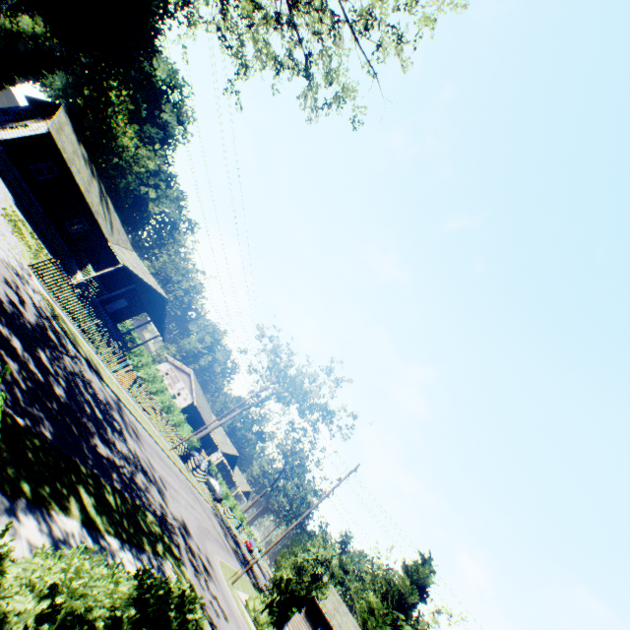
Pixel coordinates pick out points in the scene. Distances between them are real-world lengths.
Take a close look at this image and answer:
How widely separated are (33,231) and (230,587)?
28973 mm

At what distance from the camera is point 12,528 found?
4.82m

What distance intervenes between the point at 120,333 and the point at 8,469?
3554 centimetres

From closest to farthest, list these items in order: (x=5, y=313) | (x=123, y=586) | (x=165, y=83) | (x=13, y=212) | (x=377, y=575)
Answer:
(x=123, y=586), (x=5, y=313), (x=13, y=212), (x=377, y=575), (x=165, y=83)

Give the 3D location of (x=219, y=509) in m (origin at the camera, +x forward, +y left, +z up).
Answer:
(45.84, 13.97, -28.29)

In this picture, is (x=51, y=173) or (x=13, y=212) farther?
(x=51, y=173)

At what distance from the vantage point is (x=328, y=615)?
29.3 metres

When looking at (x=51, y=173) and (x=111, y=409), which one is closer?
(x=111, y=409)

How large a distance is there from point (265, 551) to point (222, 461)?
199 ft

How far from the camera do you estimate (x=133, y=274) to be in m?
30.4

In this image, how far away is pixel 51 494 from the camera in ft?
20.8

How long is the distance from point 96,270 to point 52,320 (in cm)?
3323

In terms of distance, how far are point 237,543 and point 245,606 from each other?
27313mm

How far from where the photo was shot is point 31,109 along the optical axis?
2905 centimetres

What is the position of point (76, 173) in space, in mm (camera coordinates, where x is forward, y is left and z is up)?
(26688, 20224, 11968)

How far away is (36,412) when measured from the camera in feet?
26.2

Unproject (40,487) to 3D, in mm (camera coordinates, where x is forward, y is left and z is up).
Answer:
(6105, 5314, -3348)

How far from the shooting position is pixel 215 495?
47.1m

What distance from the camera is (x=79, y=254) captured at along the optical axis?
1217 inches

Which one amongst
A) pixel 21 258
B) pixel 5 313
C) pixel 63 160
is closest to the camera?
pixel 5 313

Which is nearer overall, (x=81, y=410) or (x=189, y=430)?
(x=81, y=410)

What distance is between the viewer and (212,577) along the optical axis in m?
16.7

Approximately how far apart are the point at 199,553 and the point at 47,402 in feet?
42.8
